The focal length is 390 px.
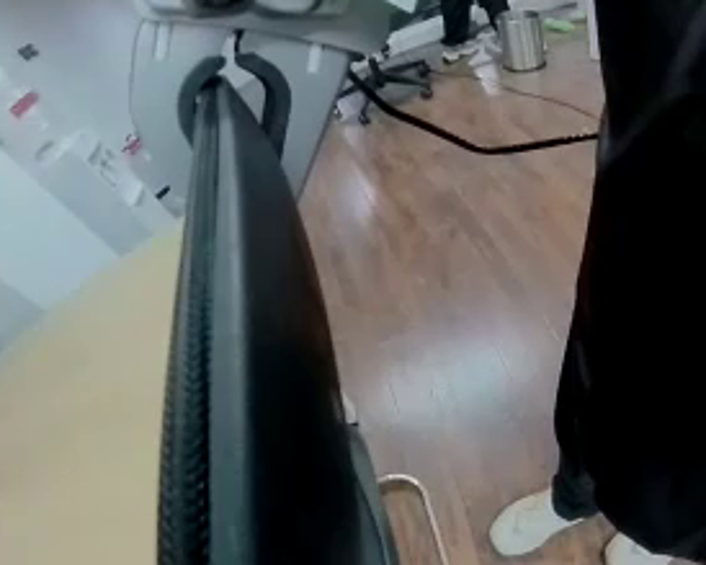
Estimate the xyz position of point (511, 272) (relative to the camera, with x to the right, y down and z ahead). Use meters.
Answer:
(0.524, -0.051, 1.309)

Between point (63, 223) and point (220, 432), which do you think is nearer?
point (220, 432)

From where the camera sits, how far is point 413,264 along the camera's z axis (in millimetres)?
1477

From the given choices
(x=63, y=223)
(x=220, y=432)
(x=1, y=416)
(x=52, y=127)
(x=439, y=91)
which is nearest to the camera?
(x=220, y=432)

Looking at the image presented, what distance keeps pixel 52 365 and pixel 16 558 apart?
32.5 cm

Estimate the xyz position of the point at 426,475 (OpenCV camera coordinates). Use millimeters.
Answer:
(211, 500, 941)

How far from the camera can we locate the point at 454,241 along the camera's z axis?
4.880ft

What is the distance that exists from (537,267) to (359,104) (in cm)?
172.7

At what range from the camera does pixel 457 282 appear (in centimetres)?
135.2

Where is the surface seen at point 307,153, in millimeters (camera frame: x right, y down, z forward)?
(-20, -62, 192)

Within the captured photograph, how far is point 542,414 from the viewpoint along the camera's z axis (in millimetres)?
960

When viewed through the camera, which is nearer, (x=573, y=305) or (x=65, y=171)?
(x=573, y=305)

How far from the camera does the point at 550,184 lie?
1.536 m

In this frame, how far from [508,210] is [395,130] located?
0.947 metres

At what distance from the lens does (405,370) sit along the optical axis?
1.188m

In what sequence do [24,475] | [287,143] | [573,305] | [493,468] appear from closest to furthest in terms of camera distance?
[287,143] < [24,475] < [493,468] < [573,305]

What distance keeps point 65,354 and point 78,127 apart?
1667 mm

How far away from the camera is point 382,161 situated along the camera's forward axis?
2.033 meters

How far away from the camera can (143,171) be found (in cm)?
244.2

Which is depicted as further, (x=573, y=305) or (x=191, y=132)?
(x=573, y=305)

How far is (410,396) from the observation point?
1.120 metres

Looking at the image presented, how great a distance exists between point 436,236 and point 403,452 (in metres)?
0.852

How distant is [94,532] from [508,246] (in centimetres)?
142.2
